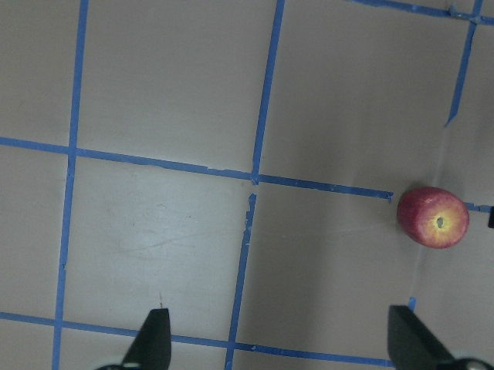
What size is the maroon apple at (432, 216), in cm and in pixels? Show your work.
Real size ≈ 6.9 cm
Edges: (419, 243), (445, 190)
Size in pixels = √((445 - 419)² + (243 - 190)²) = 59 px
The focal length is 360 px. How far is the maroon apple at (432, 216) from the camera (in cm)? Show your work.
Distance from the camera = focal length · real size / size in pixels = 360 · 6.9 / 59 = 42.1 cm
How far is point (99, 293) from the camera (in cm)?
48.9
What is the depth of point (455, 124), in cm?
46.5
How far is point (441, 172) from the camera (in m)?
0.472
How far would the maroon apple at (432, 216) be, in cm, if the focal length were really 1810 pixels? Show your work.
Distance from the camera = focal length · real size / size in pixels = 1810 · 6.9 / 59 = 211.7 cm
